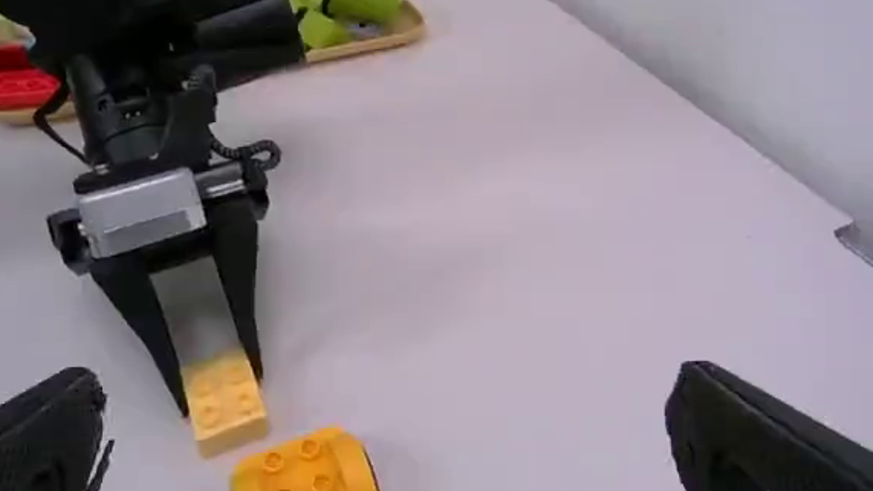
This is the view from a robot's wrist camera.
<question>Wider than 8 cm? I mean the yellow block @ [228, 416]. Answer yes or no.</question>
<answer>No.</answer>
<question>What's the camera depth reading for the yellow block @ [228, 416]?</question>
<answer>27.3 cm.</answer>
